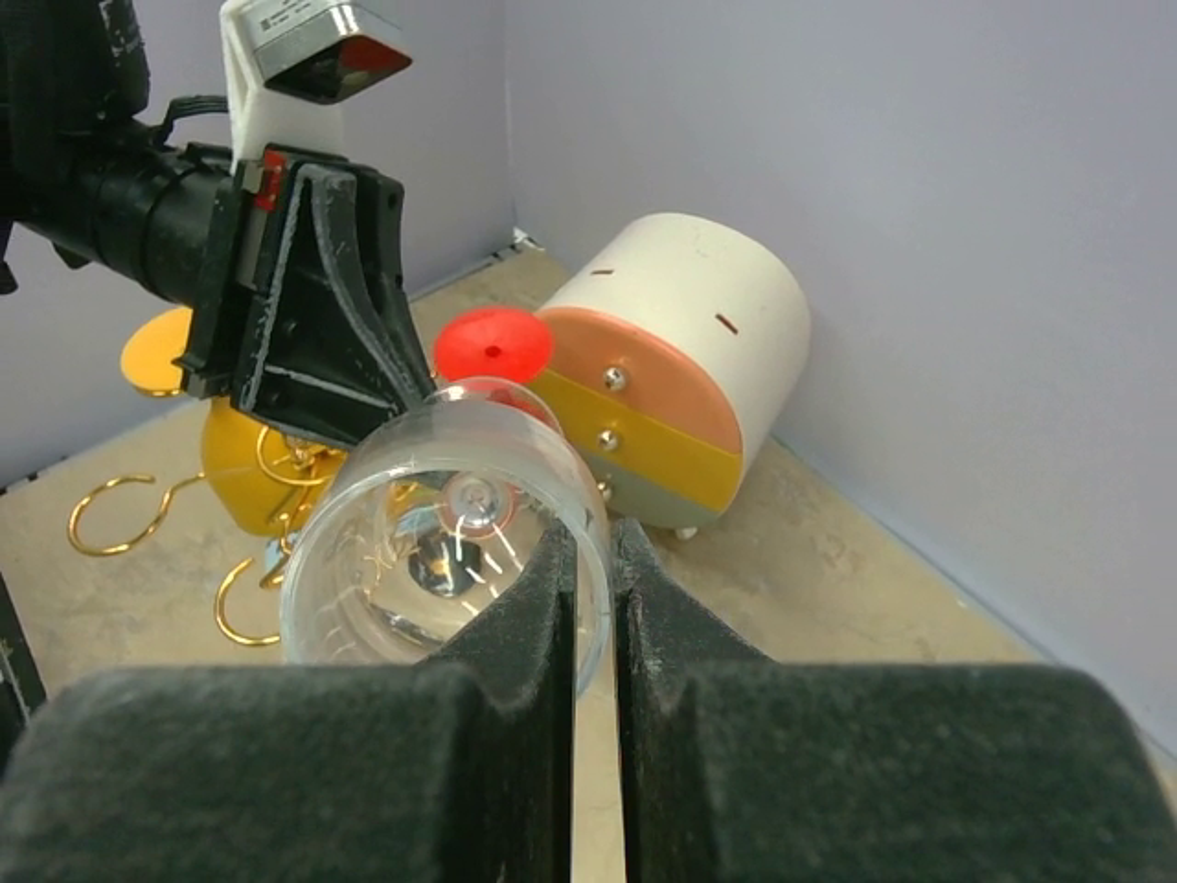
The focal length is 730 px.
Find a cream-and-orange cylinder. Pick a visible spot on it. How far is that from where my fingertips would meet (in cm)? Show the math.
Where the fingertips would meet: at (595, 527), depth ≈ 15.0 cm
Cream-and-orange cylinder: at (681, 330), depth ≈ 55.3 cm
Ahead = object depth − fingertip depth = 55.3 − 15.0 = 40.3 cm
Right of the fingertips ≈ 6.3 cm
Down from the fingertips ≈ -10.8 cm
Straight-line distance = √(ahead² + right² + down²) = √(40.3² + 6.3² + (-10.8)²) = 42.2 cm
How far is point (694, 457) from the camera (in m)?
0.602
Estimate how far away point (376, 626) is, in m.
0.164
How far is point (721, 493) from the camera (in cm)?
62.0
